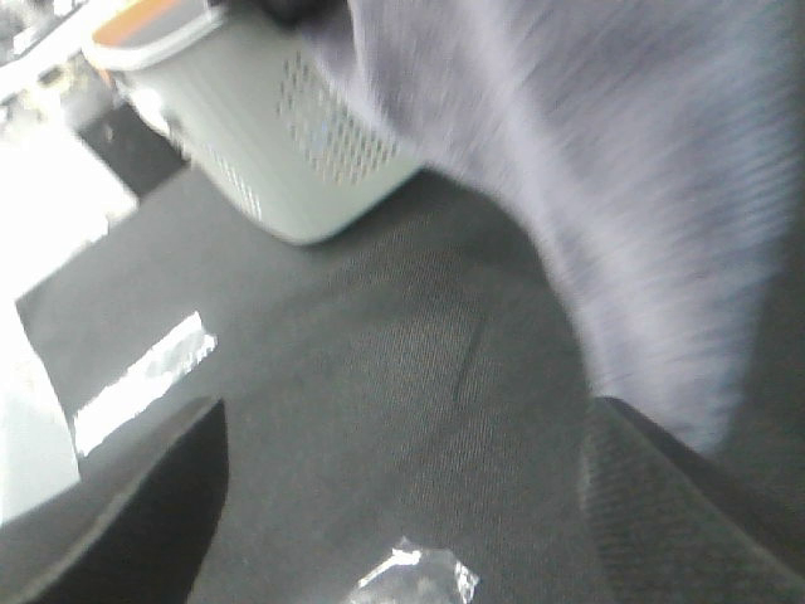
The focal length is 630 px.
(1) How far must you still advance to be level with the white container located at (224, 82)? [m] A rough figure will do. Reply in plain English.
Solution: The approach depth from the fingertips to the white container located at (224, 82) is about 0.37 m.
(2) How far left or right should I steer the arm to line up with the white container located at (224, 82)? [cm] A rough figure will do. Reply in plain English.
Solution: In the left-right direction, the white container located at (224, 82) is displaced from the claw by 12 cm to the left.
